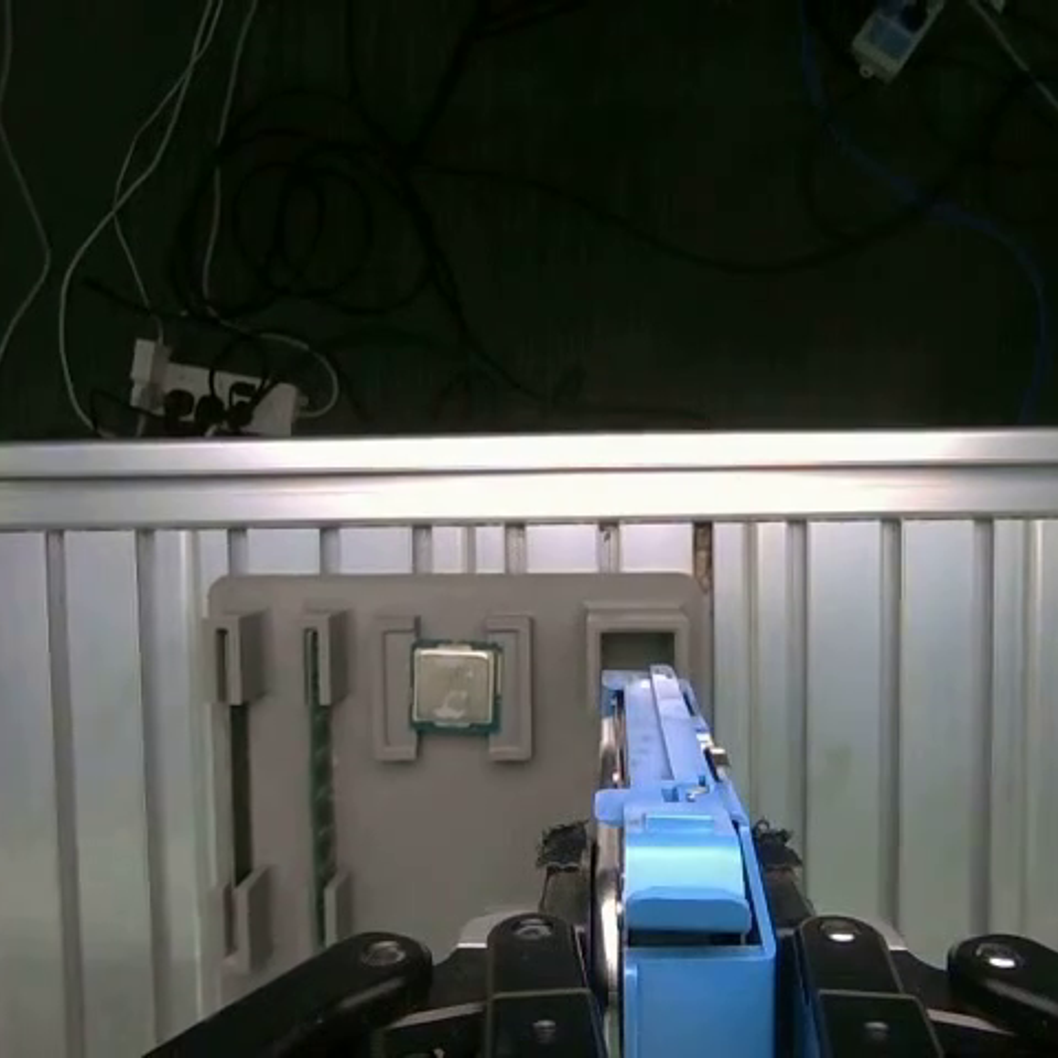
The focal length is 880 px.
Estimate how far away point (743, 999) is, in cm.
10.9
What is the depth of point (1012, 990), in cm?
9.9
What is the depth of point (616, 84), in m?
1.143
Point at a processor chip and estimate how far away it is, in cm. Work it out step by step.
Pixel: (455, 673)
Edge pixels: (453, 730), (456, 642)
Size in pixels = √((456 - 453)² + (730 - 642)²) = 88 px
Actual size ≈ 3.6 cm
Distance = focal length × actual size / size in pixels = 880 × 3.6 / 88 = 36.0 cm
